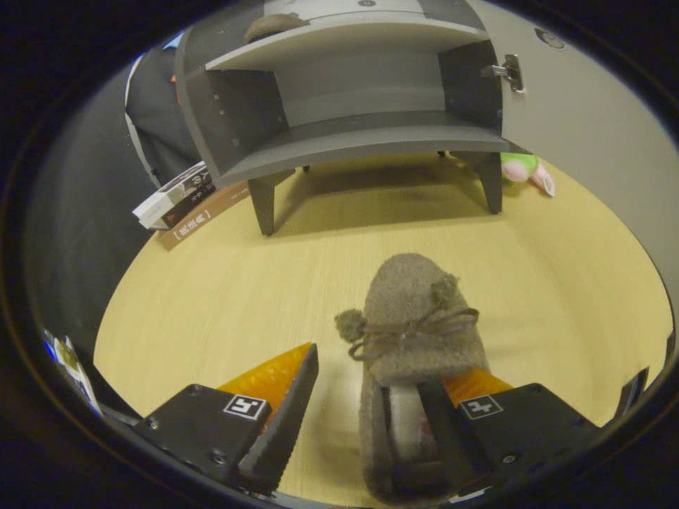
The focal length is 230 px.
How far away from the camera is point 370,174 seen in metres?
0.430

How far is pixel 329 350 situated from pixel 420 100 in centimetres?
50.2

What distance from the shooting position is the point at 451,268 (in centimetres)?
22.5

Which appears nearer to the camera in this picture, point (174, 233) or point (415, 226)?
point (415, 226)

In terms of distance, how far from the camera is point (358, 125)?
0.947 ft

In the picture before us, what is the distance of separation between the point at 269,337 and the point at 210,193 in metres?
0.428

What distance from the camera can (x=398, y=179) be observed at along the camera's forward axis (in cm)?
39.6

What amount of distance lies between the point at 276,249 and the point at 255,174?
0.123 meters

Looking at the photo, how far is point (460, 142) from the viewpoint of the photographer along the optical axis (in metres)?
0.184

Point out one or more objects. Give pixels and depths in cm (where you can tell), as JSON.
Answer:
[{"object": "table", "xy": [221, 297], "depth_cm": 26.8}, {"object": "metal hinge", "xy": [511, 72]}]

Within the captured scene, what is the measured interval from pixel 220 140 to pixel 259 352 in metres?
0.281

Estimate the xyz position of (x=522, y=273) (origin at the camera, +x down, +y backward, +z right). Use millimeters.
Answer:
(21, -192, 195)

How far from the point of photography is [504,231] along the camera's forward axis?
9.62 inches

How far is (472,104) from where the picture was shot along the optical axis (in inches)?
9.52

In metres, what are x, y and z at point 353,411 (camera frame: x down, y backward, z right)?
(0.136, -0.137, 0.008)

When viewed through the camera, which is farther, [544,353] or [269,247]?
[269,247]

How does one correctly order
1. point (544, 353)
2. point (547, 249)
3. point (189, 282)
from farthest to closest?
point (189, 282) → point (547, 249) → point (544, 353)

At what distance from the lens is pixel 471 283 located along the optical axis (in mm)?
203
